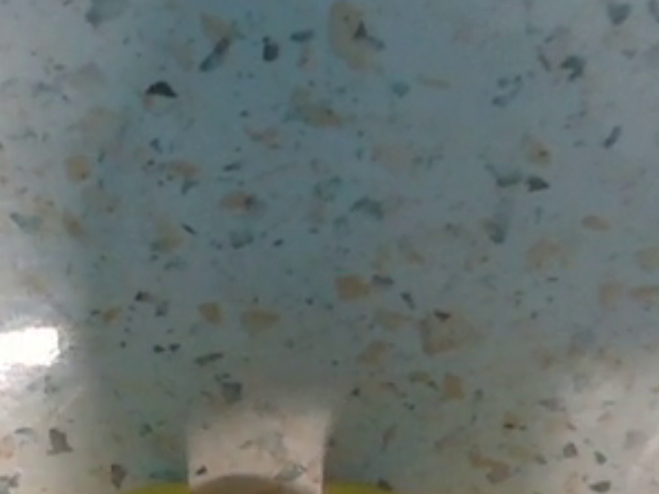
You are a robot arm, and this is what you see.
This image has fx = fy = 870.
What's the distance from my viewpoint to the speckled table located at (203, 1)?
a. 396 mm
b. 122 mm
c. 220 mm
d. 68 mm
d
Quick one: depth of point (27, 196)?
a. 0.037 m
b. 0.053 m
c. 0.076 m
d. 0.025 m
c
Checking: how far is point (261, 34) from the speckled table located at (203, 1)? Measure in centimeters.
0.5 cm
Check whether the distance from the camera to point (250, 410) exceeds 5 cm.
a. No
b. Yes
b
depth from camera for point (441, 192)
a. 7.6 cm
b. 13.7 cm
a
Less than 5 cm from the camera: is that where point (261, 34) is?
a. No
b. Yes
a
